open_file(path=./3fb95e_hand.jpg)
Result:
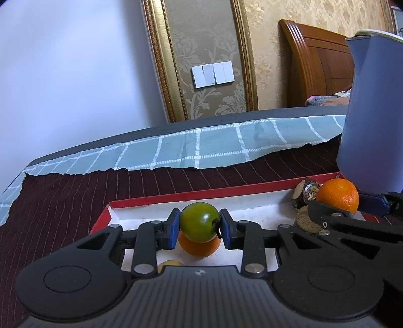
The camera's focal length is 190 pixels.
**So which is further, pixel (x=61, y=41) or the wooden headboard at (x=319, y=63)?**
wooden headboard at (x=319, y=63)

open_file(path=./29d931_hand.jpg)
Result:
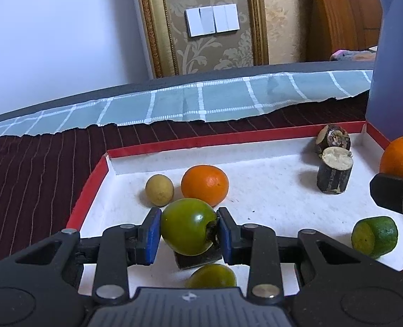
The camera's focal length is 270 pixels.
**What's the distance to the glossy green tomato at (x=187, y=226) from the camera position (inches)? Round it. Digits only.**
5

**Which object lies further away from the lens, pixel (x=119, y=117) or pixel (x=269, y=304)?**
pixel (x=119, y=117)

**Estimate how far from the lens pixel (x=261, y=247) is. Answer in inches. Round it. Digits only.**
4

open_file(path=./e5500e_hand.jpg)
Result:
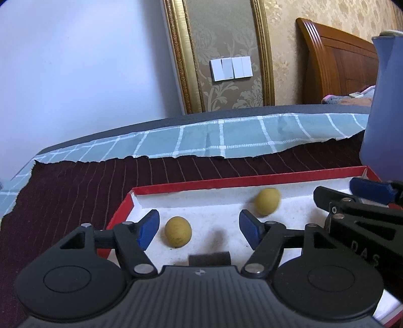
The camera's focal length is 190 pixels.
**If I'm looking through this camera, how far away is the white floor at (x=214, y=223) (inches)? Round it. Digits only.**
8

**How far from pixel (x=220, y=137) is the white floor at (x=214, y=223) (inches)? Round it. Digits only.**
8

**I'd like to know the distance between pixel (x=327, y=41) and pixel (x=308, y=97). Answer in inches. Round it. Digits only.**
14

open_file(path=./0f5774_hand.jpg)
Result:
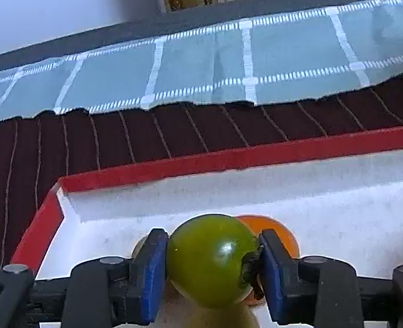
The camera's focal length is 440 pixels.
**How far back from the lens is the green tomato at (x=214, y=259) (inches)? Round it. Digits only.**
5

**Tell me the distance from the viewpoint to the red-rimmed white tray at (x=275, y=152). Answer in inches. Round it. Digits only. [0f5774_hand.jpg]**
9

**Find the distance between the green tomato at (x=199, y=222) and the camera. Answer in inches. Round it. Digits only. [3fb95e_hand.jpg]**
5

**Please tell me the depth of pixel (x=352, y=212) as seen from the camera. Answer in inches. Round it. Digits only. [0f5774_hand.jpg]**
9

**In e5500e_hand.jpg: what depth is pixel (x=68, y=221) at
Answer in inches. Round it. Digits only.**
9

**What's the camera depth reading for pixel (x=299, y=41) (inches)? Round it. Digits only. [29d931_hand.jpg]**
37

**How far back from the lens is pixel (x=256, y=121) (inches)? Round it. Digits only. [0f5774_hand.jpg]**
12

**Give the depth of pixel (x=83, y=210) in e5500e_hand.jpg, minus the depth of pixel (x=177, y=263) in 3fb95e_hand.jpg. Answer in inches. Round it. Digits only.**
4

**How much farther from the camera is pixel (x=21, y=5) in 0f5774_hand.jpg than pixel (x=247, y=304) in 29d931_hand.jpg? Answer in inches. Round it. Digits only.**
27

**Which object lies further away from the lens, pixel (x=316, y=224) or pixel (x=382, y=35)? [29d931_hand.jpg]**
pixel (x=382, y=35)

